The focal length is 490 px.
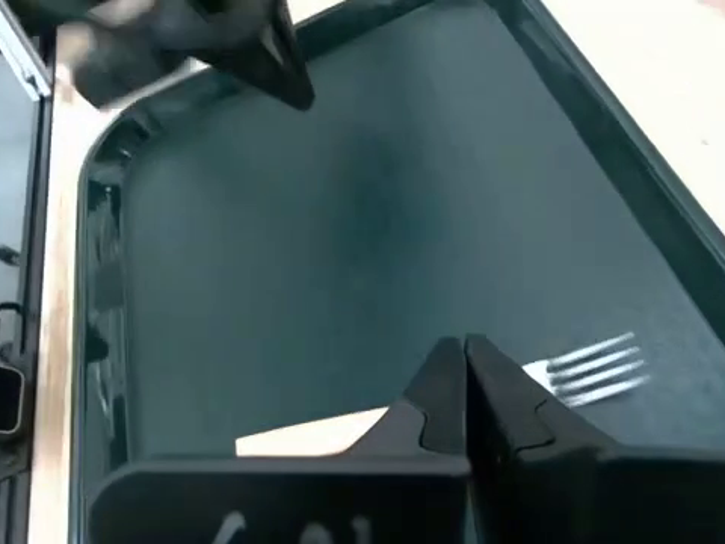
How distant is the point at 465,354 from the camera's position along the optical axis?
0.093m

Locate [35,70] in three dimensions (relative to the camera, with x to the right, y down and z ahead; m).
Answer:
(-0.335, -0.208, 0.535)

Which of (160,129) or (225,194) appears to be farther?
(160,129)

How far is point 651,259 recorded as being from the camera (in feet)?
0.793

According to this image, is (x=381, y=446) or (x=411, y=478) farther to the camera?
(x=381, y=446)

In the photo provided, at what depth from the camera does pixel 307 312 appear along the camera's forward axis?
30.3 centimetres

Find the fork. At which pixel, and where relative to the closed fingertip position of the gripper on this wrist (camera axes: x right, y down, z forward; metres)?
(592, 367), offset (0.093, 0.028, 0.123)

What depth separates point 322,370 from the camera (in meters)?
0.282

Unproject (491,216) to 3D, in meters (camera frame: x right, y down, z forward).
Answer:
(0.077, -0.033, 0.286)

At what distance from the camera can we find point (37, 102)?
533 millimetres

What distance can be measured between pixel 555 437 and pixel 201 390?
278 mm

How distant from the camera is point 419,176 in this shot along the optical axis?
318 millimetres

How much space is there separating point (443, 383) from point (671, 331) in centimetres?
19.9

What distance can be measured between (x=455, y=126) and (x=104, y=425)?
28.7cm

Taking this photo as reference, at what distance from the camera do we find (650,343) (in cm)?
22.5

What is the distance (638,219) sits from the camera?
0.827 feet

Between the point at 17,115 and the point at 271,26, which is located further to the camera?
the point at 17,115

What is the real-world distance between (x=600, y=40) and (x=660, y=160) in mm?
122
